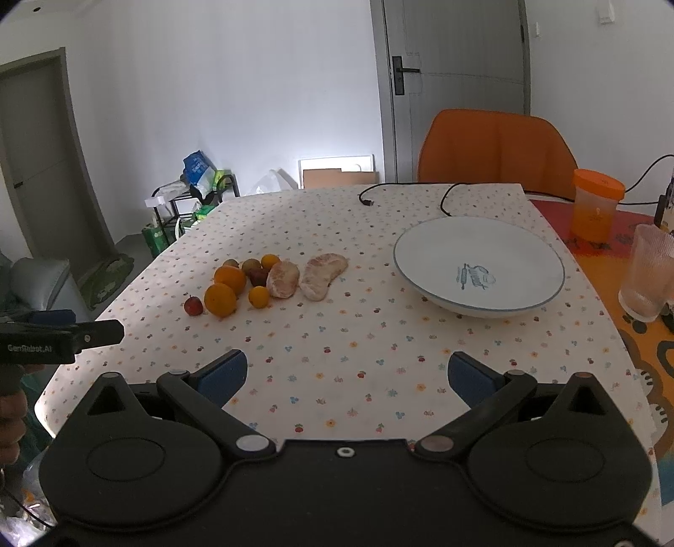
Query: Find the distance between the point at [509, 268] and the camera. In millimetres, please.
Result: 360 millimetres
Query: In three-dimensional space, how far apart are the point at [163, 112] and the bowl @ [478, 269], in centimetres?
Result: 229 centimetres
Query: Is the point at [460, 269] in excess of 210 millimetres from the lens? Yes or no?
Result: Yes
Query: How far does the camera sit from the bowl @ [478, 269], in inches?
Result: 15 inches
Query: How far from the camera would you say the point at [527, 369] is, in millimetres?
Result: 244 millimetres
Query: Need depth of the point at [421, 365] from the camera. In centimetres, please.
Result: 27 centimetres
